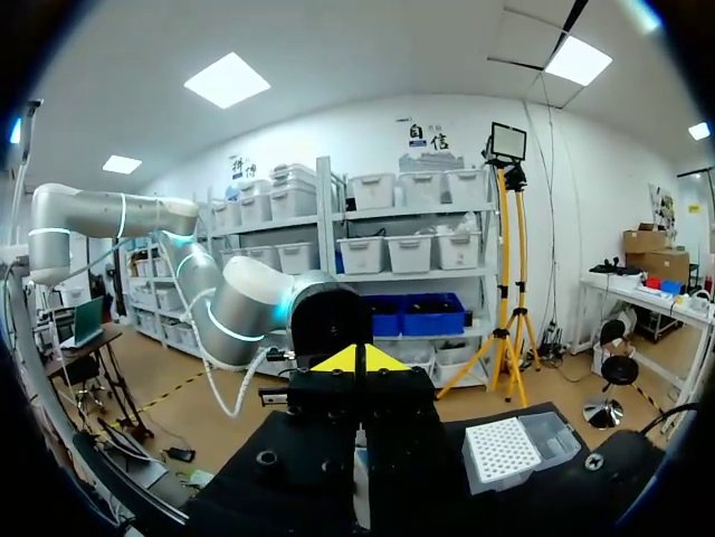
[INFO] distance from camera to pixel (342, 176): 2.04 m.
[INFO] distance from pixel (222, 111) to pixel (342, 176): 1.51 m.
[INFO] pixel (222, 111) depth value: 1.75 m.
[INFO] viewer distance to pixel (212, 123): 1.92 m.
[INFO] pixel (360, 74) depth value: 1.57 m.
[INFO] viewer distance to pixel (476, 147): 1.82 m.
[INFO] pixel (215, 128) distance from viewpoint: 2.01 m.
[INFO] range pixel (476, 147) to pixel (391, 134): 0.81 m.
